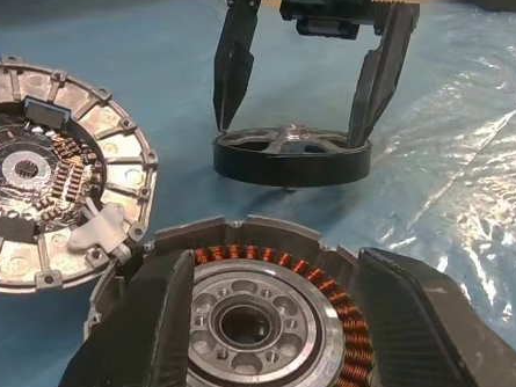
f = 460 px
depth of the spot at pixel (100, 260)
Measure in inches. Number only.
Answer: 5.5
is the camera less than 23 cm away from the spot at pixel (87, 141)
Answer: Yes.
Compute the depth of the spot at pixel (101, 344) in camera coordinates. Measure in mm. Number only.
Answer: 67
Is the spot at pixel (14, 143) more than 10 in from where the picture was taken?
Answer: No.
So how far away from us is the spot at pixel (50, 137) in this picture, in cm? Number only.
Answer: 16.3
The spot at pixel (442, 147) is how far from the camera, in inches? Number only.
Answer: 12.2
